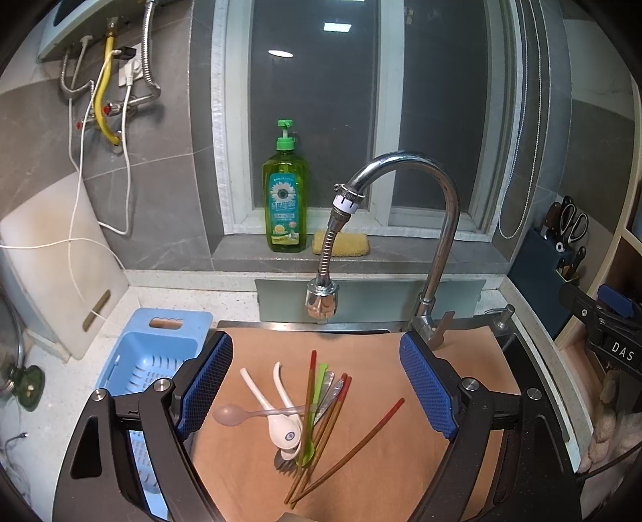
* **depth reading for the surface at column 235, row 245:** 578 mm
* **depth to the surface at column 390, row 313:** 488 mm
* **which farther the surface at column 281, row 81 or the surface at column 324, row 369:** the surface at column 281, row 81
